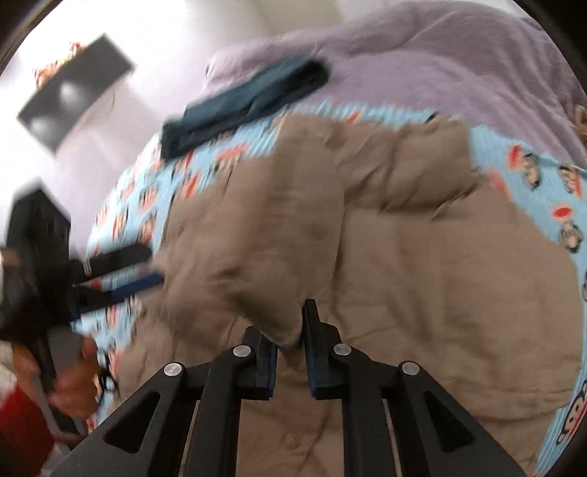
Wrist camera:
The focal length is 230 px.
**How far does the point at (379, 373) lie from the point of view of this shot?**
~6.7 cm

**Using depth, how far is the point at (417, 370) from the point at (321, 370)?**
~3.5 cm

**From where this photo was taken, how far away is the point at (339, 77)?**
~39.5 cm

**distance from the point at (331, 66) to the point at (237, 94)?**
~25.3 cm

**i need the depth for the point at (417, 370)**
~6.1 cm

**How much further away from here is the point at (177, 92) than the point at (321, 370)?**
~111.3 cm

